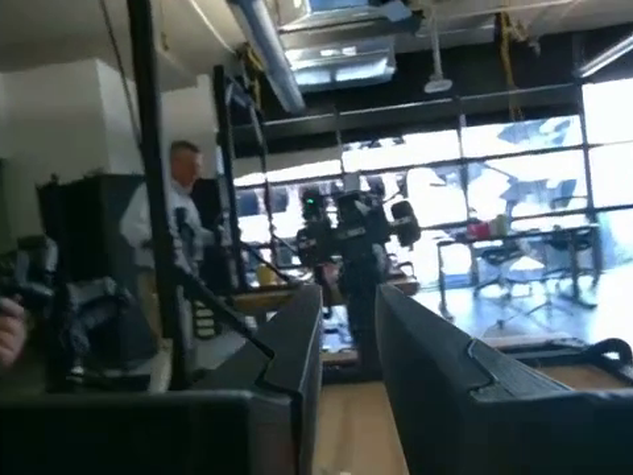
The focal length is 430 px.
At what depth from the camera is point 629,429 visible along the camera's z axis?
0.116ft

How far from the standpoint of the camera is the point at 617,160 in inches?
163.13

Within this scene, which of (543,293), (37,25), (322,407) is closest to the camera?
(322,407)

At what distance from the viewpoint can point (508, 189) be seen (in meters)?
4.291

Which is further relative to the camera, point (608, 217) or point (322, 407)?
point (608, 217)

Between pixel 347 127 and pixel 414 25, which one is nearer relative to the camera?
pixel 414 25

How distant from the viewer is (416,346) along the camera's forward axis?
0.078m

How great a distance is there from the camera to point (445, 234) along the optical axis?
4.303 m

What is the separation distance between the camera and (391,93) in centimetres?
441.6

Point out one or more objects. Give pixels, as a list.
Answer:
- table (396, 286)

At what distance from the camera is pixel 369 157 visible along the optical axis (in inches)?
174.72

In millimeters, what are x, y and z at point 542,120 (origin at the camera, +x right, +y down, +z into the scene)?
(2270, -1172, 4279)

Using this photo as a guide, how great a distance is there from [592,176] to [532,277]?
1.158 meters

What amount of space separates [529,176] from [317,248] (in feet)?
14.019

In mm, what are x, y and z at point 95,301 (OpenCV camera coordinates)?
(-483, 140, 936)

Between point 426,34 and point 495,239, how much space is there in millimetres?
2074

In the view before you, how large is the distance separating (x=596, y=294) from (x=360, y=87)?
117.51 inches

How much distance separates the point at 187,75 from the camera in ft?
12.785
